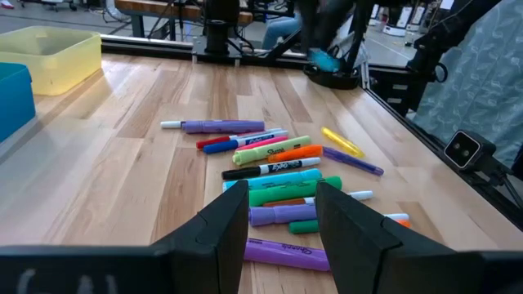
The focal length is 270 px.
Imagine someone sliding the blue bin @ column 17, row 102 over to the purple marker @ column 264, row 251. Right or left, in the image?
Right.
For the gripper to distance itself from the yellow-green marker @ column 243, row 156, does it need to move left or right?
Right.
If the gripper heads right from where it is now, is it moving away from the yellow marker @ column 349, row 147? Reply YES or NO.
NO.
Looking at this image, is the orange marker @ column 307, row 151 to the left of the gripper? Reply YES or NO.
NO.
